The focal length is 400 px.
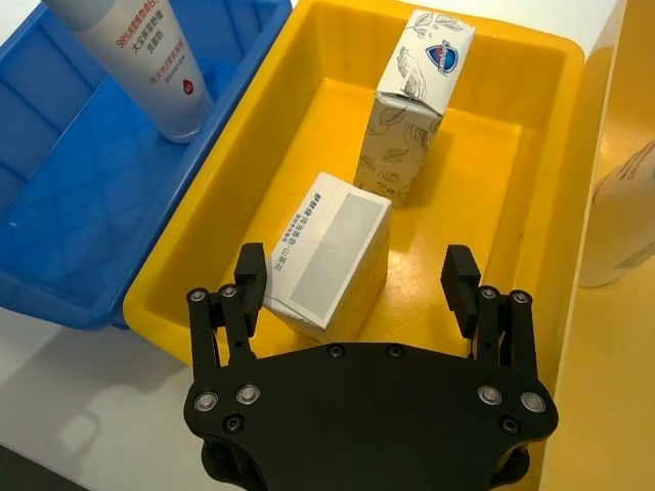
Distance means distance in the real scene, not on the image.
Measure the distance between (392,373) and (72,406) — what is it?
222 millimetres

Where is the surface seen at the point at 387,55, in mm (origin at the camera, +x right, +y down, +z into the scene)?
(40, -130, 276)

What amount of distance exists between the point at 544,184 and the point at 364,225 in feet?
0.377

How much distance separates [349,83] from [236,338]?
233mm

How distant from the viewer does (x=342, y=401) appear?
108 millimetres

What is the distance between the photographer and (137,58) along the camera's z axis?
0.232 m

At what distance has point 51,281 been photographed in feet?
0.910

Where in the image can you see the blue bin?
(61, 205)

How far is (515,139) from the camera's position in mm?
280

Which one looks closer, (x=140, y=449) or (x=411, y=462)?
(x=411, y=462)

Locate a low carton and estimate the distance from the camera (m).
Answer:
(328, 251), 0.144 m

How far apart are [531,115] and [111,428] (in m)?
0.329

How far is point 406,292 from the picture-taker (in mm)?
248

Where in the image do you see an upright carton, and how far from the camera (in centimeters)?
(415,102), 17.8 centimeters

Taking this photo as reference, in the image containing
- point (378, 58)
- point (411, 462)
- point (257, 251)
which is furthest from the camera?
point (378, 58)

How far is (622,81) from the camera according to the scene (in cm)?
25.1

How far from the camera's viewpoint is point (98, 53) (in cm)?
22.6

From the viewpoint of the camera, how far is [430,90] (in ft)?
0.577

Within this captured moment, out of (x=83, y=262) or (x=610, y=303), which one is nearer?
(x=610, y=303)

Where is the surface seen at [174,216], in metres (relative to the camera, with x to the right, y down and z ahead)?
(-0.082, -0.015, 0.212)
